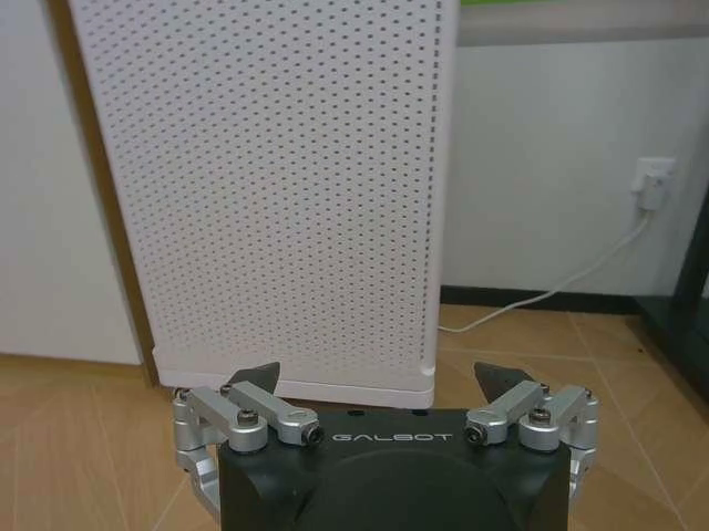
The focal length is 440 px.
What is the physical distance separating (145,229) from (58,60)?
28.6 cm

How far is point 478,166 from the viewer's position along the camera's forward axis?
1114mm

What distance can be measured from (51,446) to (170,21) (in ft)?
2.591

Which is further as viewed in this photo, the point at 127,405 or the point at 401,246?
the point at 127,405

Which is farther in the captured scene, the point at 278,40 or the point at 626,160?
the point at 626,160

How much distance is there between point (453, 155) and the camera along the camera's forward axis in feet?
3.560

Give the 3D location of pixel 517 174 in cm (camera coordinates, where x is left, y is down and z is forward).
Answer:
(-40.9, -24.7, 110.5)

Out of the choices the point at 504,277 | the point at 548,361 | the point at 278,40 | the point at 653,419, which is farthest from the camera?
the point at 504,277

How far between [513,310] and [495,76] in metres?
0.625

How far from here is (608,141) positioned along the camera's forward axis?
40.91 inches

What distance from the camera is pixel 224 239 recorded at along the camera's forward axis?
2.363ft

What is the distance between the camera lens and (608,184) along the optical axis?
3.541 ft

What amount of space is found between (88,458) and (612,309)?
4.237ft

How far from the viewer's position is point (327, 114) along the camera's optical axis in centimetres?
61.2

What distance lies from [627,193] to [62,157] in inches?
48.26

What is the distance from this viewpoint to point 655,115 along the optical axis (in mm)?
1001

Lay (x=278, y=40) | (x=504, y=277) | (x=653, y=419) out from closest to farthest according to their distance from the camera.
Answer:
(x=278, y=40)
(x=653, y=419)
(x=504, y=277)

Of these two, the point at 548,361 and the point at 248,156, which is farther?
the point at 548,361

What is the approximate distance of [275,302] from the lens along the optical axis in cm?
75.5

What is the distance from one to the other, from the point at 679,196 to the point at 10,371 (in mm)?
1687

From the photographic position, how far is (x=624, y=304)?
1.190 m

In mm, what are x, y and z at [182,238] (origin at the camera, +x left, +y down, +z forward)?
(294, -55, 732)

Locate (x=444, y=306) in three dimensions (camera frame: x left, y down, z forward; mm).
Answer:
(-255, 104, 1268)
